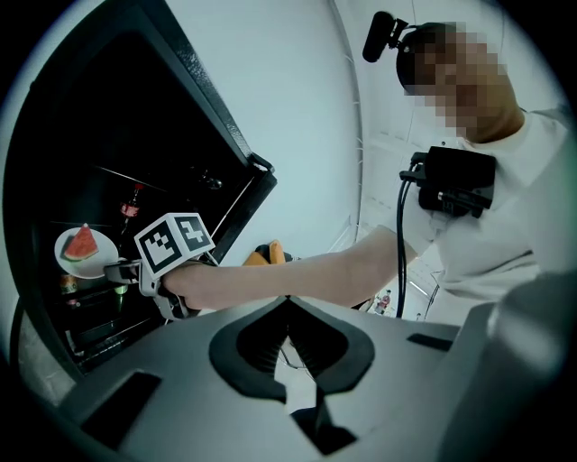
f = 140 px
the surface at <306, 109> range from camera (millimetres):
943
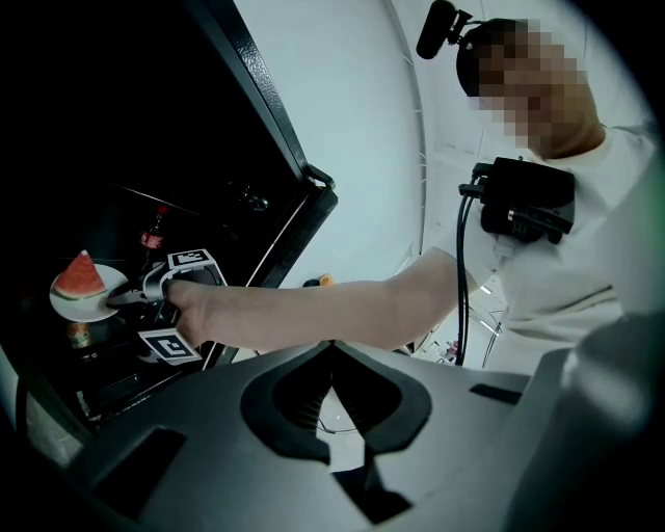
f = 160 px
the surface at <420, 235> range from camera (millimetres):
3708
